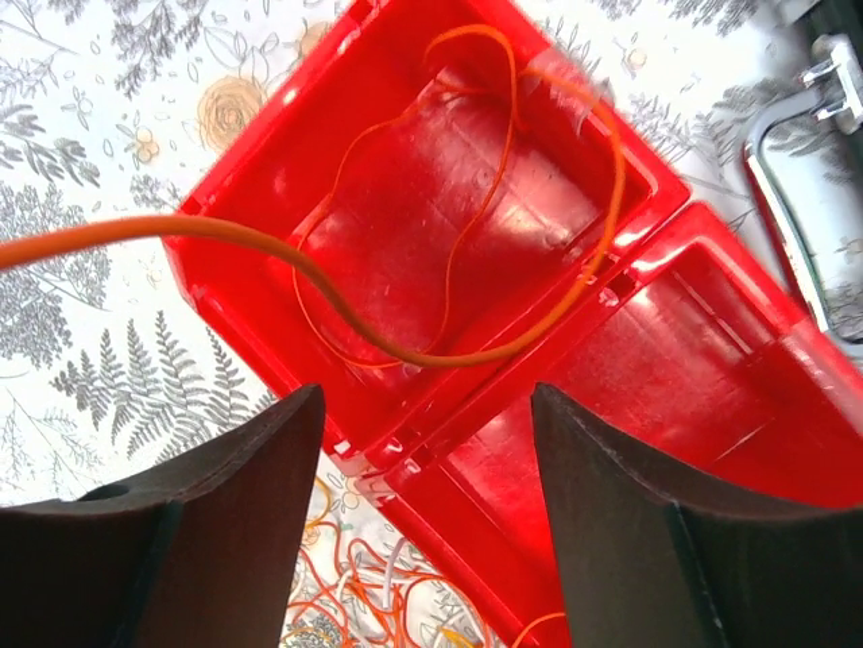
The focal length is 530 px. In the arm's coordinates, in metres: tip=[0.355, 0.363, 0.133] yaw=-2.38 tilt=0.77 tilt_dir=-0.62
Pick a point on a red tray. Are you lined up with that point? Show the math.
Red tray: at (681, 344)
Spot straight below the gripper: (447, 373)
Error right in the picture ~ 0.095 m
Error up in the picture ~ 0.002 m
Picture right, in the arm's axes = (cos(yaw), sin(yaw)) = (cos(-2.38), sin(-2.38)) = (-0.724, -0.690)
Picture up, in the arm's axes = (-sin(yaw), cos(yaw)) = (0.690, -0.724)
Move = error right * picture right + error up * picture up = 0.095 * (-0.724, -0.690) + 0.002 * (0.690, -0.724) = (-0.067, -0.067) m
New position = tip + move = (0.355, 0.363) + (-0.067, -0.067) = (0.288, 0.296) m
Length of the move = sqrt((-0.067)**2 + (-0.067)**2) = 0.095 m
Lined up (within 0.02 m)? 0.095 >= 0.02, so no
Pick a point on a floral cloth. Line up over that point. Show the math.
Floral cloth: at (127, 95)
Spot straight below the gripper: (447, 373)
Error right in the picture ~ -0.179 m
Error up in the picture ~ 0.125 m
Picture right, in the arm's axes = (cos(yaw), sin(yaw)) = (cos(-2.38), sin(-2.38)) = (-0.724, -0.690)
Picture up, in the arm's axes = (-sin(yaw), cos(yaw)) = (0.690, -0.724)
Move = error right * picture right + error up * picture up = -0.179 * (-0.724, -0.690) + 0.125 * (0.690, -0.724) = (0.216, 0.033) m
New position = tip + move = (0.355, 0.363) + (0.216, 0.033) = (0.571, 0.396) m
Length of the move = sqrt(0.216**2 + 0.033**2) = 0.219 m
Lined up already (within 0.02 m)? 0.219 >= 0.02, so no
